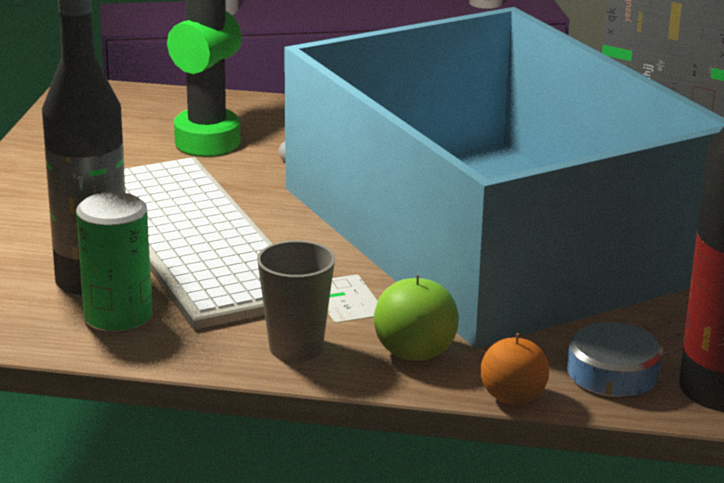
Prompt: The can at (615, 360): how wide? Roughly is fine.
Response: The real width of the can at (615, 360) is roughly 8 centimeters.

Prompt: Teleop here, how wide is the cup at (296, 296) so I can set the jaws? Roughly is fine.
Response: To fit around the cup at (296, 296), the fingers should spread 6 centimeters.

Prompt: how long the cup at (296, 296) is? Roughly is fine.
Response: Physically, the cup at (296, 296) is about 11 centimeters in length.

Prompt: How far away does the card at (351, 299) sit from the point where this was shot? Roughly is fine.
Response: The distance between the lens and the card at (351, 299) is 164 centimeters.

